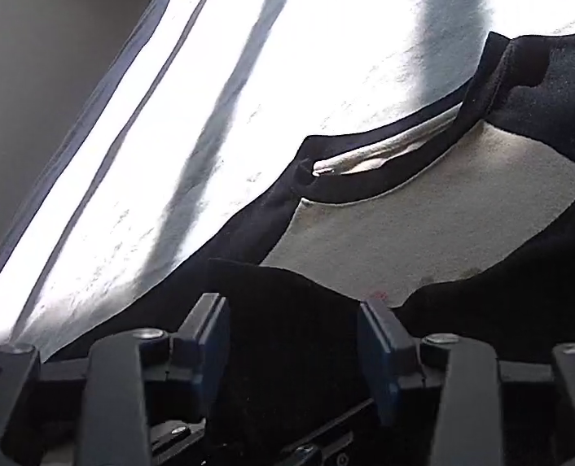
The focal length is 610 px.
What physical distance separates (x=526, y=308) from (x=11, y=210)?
6.214ft

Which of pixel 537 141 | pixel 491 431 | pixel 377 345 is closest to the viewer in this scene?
pixel 491 431

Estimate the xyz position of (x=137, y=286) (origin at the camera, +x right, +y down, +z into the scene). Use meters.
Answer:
(-0.136, 0.050, 0.540)

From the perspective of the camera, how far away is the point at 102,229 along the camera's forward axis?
2.375ft

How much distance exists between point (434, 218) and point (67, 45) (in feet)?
6.932

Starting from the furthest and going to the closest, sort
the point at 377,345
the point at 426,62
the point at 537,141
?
the point at 426,62 > the point at 537,141 > the point at 377,345

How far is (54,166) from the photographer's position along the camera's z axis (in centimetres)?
127.4

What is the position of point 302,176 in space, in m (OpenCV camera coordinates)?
(0.010, -0.038, 0.406)

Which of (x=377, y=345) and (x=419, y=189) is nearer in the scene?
(x=377, y=345)

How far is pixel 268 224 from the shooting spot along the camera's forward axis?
0.414m

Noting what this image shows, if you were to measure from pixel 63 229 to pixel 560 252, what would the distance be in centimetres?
82.1

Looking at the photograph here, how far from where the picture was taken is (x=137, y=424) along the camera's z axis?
0.237 ft

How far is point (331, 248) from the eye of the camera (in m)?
0.345

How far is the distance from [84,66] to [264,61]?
5.573 ft

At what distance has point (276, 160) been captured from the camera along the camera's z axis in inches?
18.84

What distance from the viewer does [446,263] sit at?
27.2cm

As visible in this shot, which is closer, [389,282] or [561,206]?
[561,206]

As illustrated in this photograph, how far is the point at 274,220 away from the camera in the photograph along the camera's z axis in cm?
41.3

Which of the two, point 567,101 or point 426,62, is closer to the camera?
point 567,101

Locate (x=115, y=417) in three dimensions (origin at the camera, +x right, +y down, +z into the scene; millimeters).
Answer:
(-22, 24, 74)

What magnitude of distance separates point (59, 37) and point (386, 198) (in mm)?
2077

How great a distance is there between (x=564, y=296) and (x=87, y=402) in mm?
156

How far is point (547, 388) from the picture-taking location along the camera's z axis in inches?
3.37
